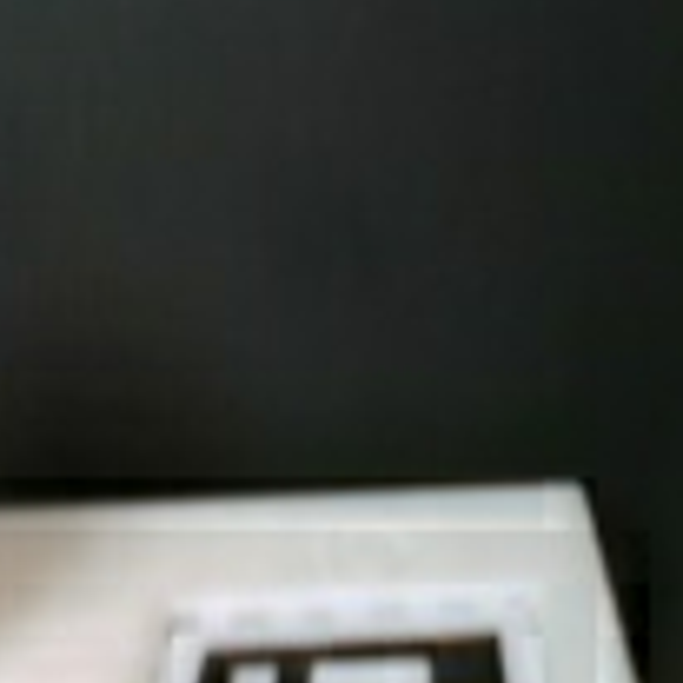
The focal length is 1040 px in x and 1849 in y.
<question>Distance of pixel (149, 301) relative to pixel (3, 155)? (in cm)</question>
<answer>1.3 cm</answer>
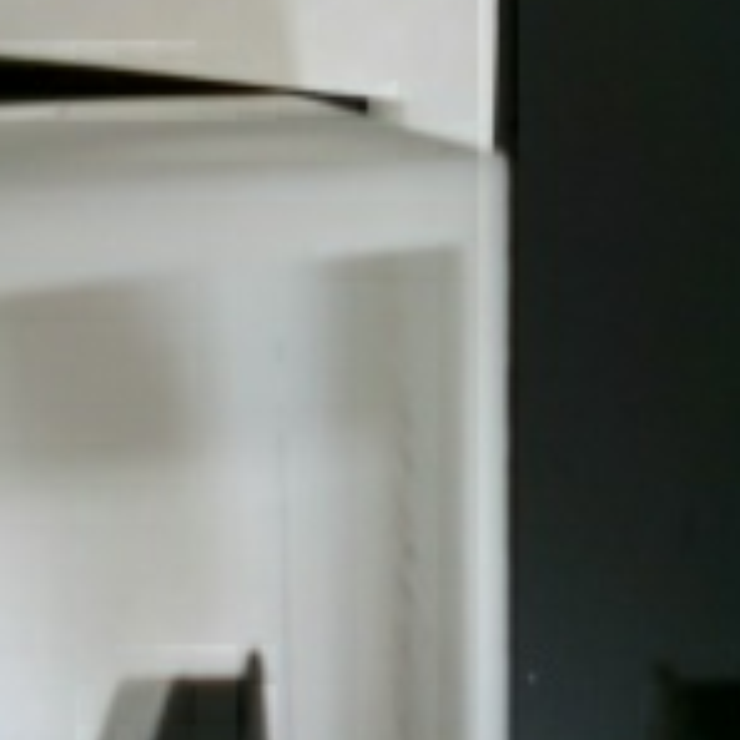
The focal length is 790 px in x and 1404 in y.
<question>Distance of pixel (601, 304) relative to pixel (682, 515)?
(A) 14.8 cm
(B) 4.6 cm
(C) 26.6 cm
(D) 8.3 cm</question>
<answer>B</answer>
